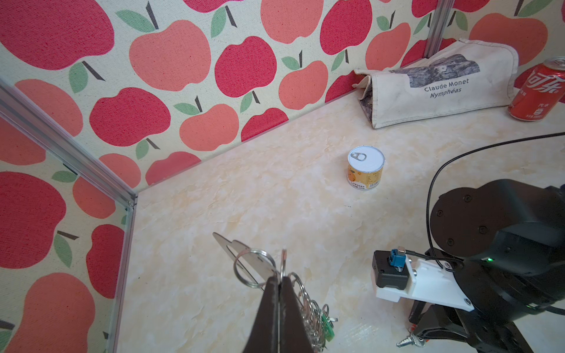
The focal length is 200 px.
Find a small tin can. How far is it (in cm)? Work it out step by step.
Pixel: (365, 158)
Edge pixels: (365, 189), (367, 145)
Apparent size = √((367 − 365)² + (189 − 145)²) = 44 px
Real size ≈ 9.3 cm
Distance = focal length × real size ÷ apparent size = 200 × 9.3 ÷ 44 = 42.3 cm
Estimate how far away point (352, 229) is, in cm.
40.4
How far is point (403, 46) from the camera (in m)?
0.732
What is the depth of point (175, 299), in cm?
39.6
